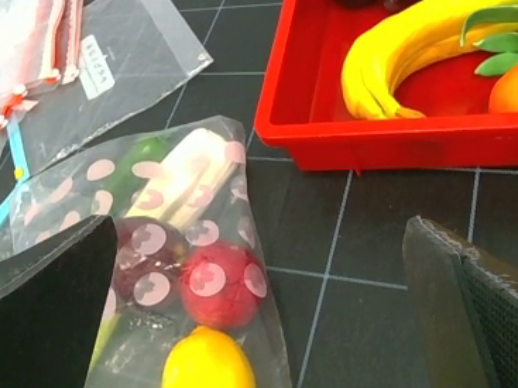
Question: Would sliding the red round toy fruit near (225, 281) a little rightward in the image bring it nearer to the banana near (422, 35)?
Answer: yes

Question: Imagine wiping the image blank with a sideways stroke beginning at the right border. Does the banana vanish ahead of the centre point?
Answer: yes

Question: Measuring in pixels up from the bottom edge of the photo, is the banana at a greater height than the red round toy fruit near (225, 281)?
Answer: yes

